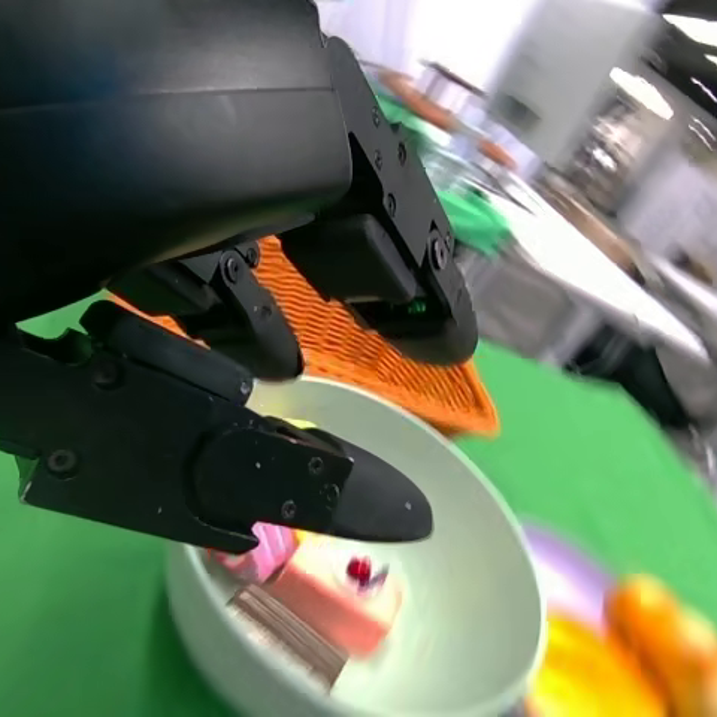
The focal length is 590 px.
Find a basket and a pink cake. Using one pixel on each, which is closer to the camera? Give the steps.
Basket: pixel (342, 351), depth ≈ 55.0 cm
Pink cake: pixel (351, 611), depth ≈ 30.4 cm
Depths: 30.4 < 55.0
Answer: pink cake
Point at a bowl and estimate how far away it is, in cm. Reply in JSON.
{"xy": [459, 656], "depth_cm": 30.4}
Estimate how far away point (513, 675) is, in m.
0.265
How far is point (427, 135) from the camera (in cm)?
111.5
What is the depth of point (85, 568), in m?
0.295
